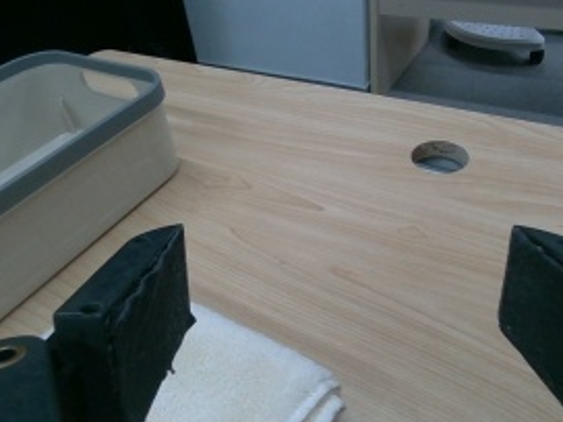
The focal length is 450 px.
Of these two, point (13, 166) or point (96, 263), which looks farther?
point (13, 166)

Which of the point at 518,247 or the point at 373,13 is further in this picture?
the point at 373,13

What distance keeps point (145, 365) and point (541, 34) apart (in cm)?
194.4

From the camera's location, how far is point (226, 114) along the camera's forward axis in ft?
1.639

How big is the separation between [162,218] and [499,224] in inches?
10.47

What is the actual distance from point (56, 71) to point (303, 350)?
0.383 metres

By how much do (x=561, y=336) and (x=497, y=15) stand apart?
4.581ft

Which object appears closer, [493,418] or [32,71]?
[493,418]

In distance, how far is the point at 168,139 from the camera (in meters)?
0.401

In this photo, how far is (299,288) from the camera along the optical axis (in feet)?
1.001

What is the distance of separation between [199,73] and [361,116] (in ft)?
0.807

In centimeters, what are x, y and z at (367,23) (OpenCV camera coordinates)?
(27.2, -58.8, 141.3)

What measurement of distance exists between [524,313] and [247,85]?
0.501m

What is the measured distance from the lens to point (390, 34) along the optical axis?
1.513m

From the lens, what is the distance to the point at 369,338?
0.879ft

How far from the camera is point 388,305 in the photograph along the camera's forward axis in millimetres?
284

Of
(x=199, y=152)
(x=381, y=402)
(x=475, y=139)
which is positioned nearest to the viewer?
(x=381, y=402)

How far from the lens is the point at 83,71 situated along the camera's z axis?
45.1cm

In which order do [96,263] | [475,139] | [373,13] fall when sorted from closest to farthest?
[96,263], [475,139], [373,13]

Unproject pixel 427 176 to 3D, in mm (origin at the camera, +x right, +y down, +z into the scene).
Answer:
(123, -29, 373)

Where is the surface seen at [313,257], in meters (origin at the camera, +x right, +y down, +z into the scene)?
(0.024, 0.034, 0.325)

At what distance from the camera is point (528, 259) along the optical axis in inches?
3.27

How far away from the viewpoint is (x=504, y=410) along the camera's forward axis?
22.4cm
